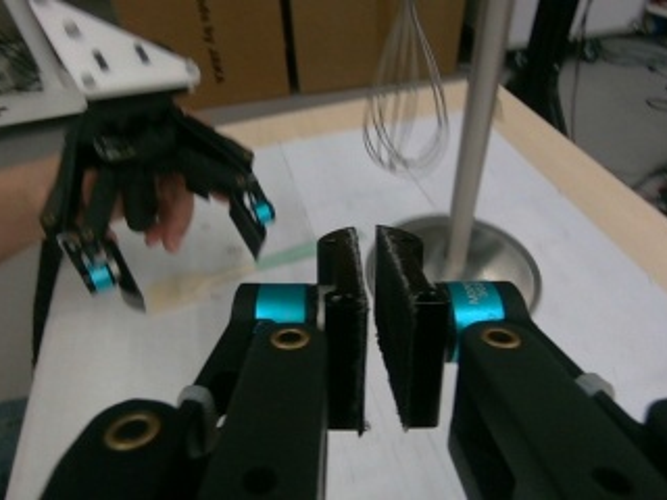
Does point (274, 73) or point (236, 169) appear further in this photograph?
point (274, 73)

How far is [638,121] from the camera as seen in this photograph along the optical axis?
171.5cm

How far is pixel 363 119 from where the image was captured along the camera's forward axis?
2.043 ft

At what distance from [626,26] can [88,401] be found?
262.3cm

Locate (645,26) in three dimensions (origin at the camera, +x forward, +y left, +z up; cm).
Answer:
(219.2, -148.4, 107.0)

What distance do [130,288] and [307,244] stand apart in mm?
204

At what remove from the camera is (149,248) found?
17.38 inches

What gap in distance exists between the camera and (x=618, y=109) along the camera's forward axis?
1.788 m

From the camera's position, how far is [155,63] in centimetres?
24.7

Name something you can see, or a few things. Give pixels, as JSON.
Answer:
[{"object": "wire whisk", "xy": [409, 94]}]

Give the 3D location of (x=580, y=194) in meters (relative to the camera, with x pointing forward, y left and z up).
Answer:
(0.491, -0.263, 0.059)

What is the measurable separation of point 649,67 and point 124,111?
2423mm

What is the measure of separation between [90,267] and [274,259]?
0.631 ft

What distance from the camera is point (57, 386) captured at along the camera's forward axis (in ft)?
1.111

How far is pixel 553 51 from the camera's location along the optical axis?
1301 millimetres

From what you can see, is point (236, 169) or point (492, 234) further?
point (492, 234)

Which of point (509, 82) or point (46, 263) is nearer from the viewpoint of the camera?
point (46, 263)

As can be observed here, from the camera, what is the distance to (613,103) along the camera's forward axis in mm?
1824
